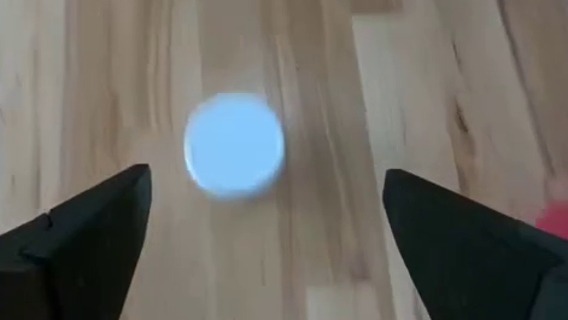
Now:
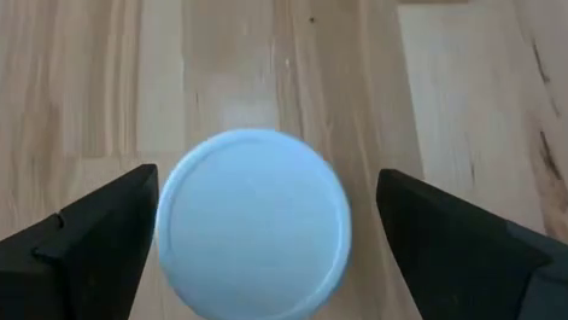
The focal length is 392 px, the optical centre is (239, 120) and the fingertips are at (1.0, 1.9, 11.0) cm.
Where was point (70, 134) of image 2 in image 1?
[127, 113]
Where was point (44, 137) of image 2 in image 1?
[110, 115]
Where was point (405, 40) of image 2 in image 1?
[356, 41]
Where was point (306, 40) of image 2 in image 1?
[286, 46]
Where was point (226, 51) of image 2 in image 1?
[230, 56]
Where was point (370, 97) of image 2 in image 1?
[331, 83]
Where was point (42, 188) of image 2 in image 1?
[111, 149]
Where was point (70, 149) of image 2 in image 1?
[127, 122]
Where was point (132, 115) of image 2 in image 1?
[167, 99]
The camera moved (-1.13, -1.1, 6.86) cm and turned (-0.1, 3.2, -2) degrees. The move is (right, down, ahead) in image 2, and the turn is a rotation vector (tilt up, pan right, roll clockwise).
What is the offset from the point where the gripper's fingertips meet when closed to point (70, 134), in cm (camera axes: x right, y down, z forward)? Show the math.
In image 1: (127, 113)
Lens distortion: small
Corrected for the turn = (127, 113) rotated by (0.1, -3.2, 2) degrees = (103, 108)
Shift in x = 103 - 70 = 33 px
Pixels from centre = 103 - 239 = -136 px
Depth = (focal length * move right - pixels from centre * move ahead) / shift = (392 * (-1.13) - (-136) * 6.86) / 33 = (-442.96 - (-932.96)) / 33 = 490 / 33 = 14.8 cm
Right of the camera = (x - centre x) * depth / focal length = (70 - 239) * 14.8 / 392 = -6.4 cm
Down from the camera = (y - centre y) * depth / focal length = (134 - 120) * 14.8 / 392 = 0.5 cm
Offset = (right, down, depth) - fingertips = (-6.4, 0.5, 14.8) - (1.0, 1.9, 11.0) = (-7.4, -1.4, 3.8) cm
Between the fingers? no
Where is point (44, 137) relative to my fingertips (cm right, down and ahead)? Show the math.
In image 1: (110, 115)
Lens distortion: small
Corrected for the turn = (110, 115) rotated by (0.1, -3.2, 2) degrees = (86, 109)
Shift in x = 86 - 44 = 42 px
Pixels from centre = 86 - 239 = -153 px
Depth = (focal length * move right - pixels from centre * move ahead) / shift = (392 * (-1.13) - (-153) * 6.86) / 42 = (-442.96 - (-1049.58)) / 42 = 606.62 / 42 = 14.4 cm
Right of the camera = (x - centre x) * depth / focal length = (44 - 239) * 14.4 / 392 = -7.2 cm
Down from the camera = (y - centre y) * depth / focal length = (137 - 120) * 14.4 / 392 = 0.6 cm
Offset = (right, down, depth) - fingertips = (-7.2, 0.6, 14.4) - (1.0, 1.9, 11.0) = (-8.2, -1.3, 3.4) cm
Between the fingers? no
